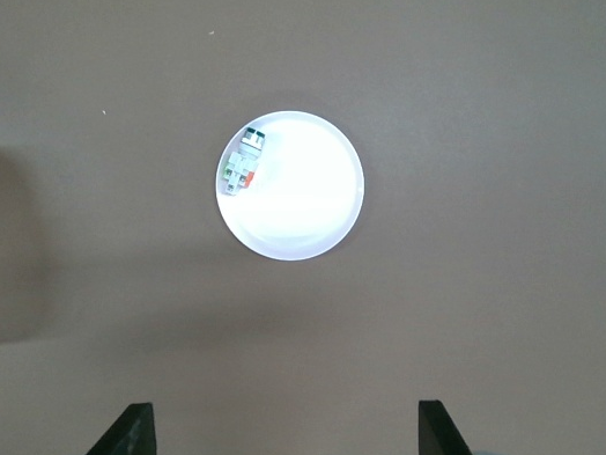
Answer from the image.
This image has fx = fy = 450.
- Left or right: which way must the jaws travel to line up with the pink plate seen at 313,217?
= right
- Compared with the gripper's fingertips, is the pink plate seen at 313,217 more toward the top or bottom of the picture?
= top
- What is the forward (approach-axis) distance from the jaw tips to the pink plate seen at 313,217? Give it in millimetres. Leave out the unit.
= 423
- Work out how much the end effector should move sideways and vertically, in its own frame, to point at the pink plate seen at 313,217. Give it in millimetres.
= right: 12, then up: 50
